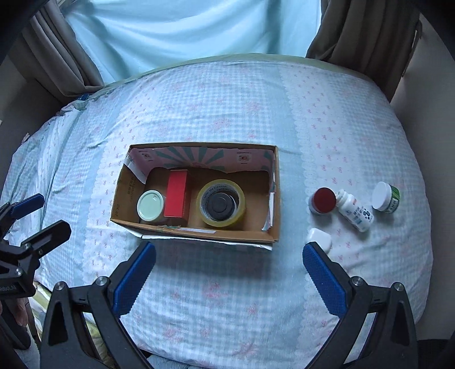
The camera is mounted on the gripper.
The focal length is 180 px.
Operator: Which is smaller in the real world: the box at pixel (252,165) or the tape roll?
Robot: the tape roll
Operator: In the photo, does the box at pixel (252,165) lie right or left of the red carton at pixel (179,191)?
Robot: right
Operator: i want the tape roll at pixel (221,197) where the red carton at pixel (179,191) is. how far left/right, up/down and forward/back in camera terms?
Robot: left by 8.8 centimeters; up by 1.3 centimeters; forward by 2.3 centimeters
